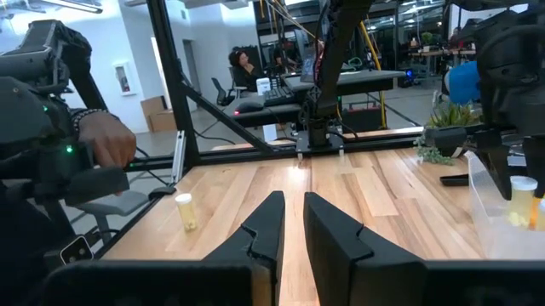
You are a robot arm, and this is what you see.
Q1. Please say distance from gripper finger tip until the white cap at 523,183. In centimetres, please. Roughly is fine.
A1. 36 centimeters.

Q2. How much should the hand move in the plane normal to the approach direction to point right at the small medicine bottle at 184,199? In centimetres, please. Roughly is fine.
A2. Left 16 centimeters, down 18 centimeters.

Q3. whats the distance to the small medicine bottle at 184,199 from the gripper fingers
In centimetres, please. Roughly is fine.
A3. 39 centimeters.

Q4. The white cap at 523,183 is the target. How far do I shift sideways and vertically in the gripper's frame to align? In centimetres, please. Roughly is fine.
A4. Right 29 centimeters, down 9 centimeters.

